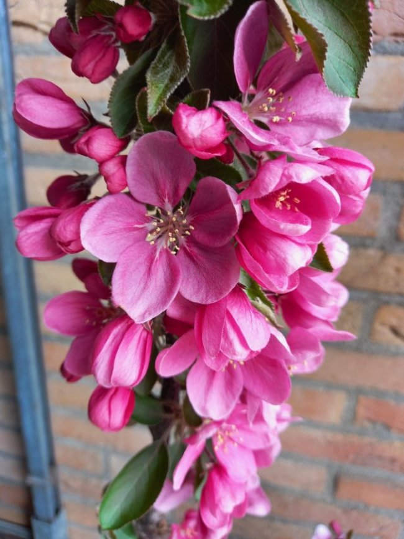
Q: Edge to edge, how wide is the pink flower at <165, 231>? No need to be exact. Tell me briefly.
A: 4 cm wide.
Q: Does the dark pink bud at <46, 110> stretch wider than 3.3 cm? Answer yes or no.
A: no
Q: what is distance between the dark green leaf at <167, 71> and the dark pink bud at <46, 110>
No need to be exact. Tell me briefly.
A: Best guess: 4 cm.
